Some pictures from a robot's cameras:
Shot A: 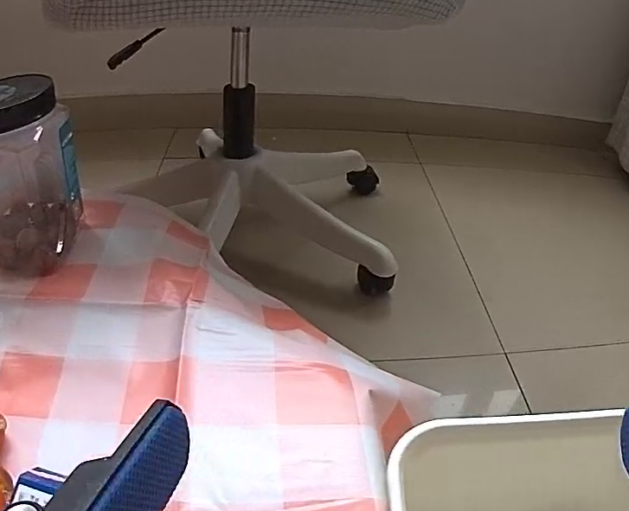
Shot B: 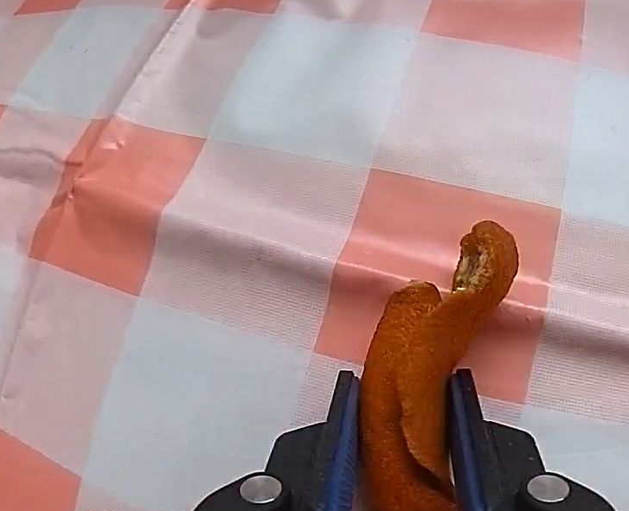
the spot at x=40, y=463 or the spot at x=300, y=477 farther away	The spot at x=40, y=463.
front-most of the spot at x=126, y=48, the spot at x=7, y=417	The spot at x=7, y=417.
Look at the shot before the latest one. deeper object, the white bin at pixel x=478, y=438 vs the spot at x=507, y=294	The spot at x=507, y=294.
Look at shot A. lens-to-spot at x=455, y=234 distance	1004 mm.
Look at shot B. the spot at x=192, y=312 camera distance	148 mm.
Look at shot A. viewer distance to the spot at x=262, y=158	861 mm.
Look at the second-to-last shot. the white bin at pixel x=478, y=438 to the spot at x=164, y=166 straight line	996 mm.
